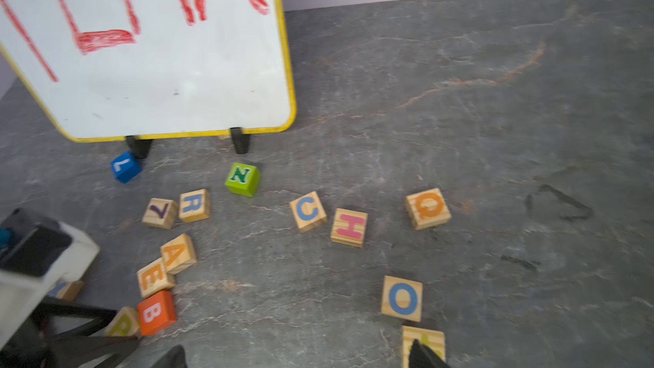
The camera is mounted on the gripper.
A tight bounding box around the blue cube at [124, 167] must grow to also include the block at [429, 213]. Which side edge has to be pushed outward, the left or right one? right
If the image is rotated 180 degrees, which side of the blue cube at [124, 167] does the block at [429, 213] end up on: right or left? left
